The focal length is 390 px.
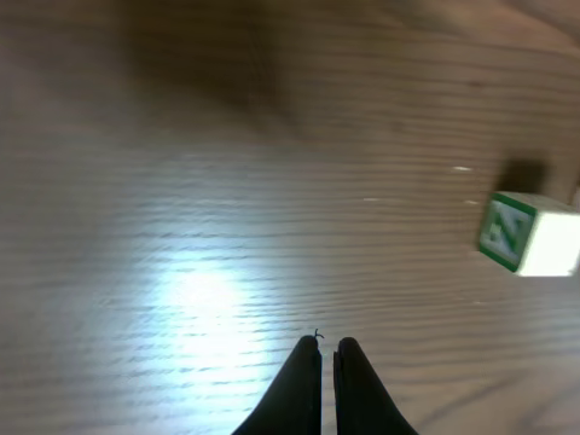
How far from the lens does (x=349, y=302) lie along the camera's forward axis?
17.8 centimetres

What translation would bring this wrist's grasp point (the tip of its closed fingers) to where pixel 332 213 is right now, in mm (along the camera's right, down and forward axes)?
(9, -36, 66)

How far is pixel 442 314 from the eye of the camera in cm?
19.3

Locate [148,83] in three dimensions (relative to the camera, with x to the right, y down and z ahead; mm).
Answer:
(-45, -43, 130)

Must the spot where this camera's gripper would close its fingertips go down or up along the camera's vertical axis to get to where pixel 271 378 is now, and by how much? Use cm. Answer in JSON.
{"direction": "down", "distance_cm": 4.0}

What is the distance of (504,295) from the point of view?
7.86 inches

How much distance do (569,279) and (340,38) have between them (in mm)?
187

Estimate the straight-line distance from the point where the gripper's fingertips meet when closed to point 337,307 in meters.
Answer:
0.083

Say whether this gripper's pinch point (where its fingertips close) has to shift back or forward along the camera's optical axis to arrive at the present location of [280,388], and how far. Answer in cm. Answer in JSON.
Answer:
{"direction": "back", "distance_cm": 2.7}

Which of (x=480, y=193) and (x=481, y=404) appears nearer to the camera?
(x=480, y=193)

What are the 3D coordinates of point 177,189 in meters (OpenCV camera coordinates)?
(-0.040, -0.010, 0.143)

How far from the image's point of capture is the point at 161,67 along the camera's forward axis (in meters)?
0.129

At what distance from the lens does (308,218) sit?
0.521 feet

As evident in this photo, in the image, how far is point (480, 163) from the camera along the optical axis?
0.552 ft

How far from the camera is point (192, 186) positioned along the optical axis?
0.474 ft

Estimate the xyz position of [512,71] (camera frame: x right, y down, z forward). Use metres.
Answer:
(0.094, -0.062, 0.157)

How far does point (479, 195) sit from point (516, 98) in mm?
45

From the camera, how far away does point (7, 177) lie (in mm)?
131

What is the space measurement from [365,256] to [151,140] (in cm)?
9.7

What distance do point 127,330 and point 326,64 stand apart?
0.125m

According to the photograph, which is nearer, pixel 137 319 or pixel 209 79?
pixel 209 79

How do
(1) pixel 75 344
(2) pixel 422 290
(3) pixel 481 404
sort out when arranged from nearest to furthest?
(1) pixel 75 344 → (2) pixel 422 290 → (3) pixel 481 404

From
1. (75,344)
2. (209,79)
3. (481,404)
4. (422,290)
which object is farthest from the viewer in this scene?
(481,404)

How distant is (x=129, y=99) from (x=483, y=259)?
169mm

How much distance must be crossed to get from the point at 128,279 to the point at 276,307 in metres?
0.059

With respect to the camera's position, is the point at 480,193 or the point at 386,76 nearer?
the point at 386,76

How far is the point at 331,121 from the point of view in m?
0.147
